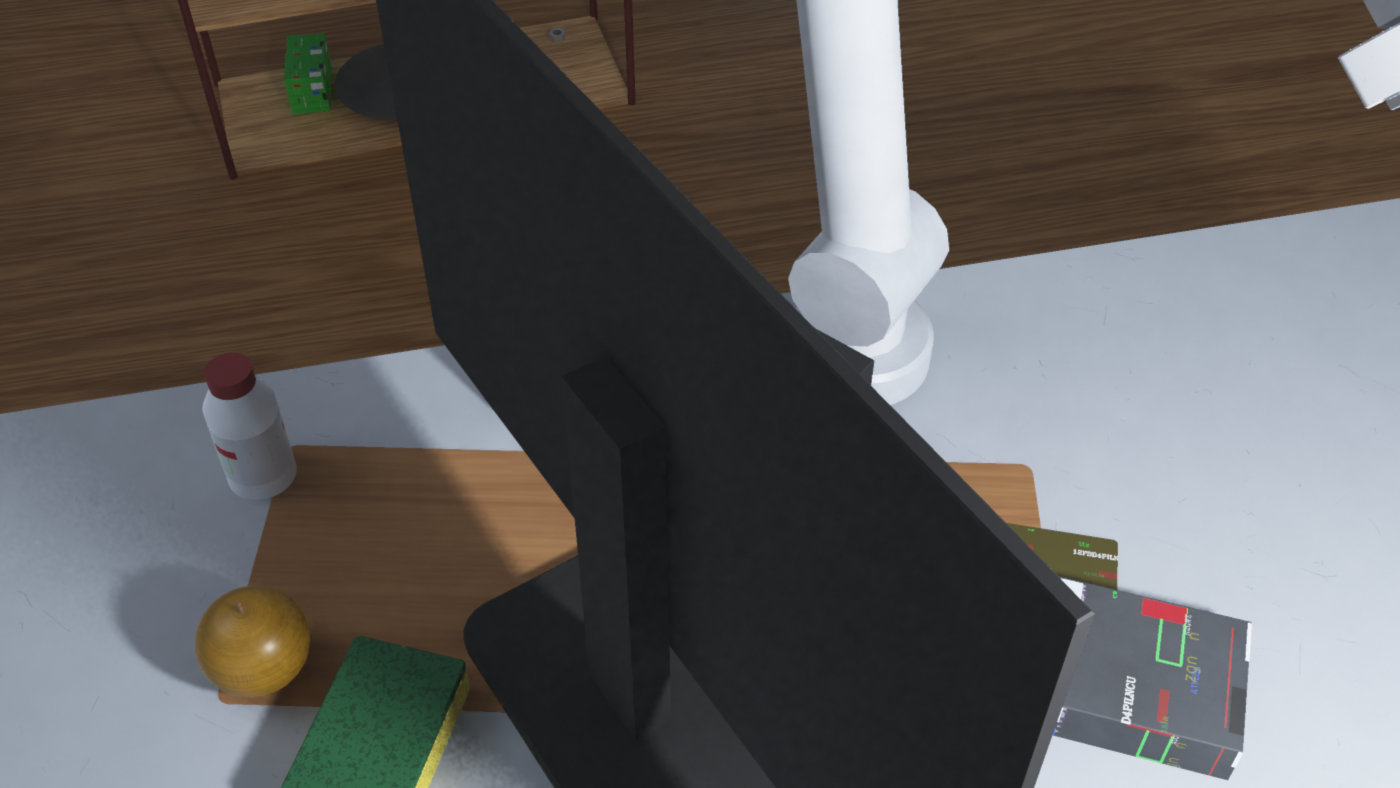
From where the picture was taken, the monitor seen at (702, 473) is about 704 mm away.
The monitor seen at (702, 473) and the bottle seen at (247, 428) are 410 mm apart.
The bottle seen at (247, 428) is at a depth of 988 mm.
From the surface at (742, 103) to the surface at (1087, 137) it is 587 mm.
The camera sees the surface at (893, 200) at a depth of 994 mm.
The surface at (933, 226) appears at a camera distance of 1048 mm.
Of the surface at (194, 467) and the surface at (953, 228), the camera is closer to the surface at (194, 467).
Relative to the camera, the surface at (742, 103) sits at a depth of 2627 mm.
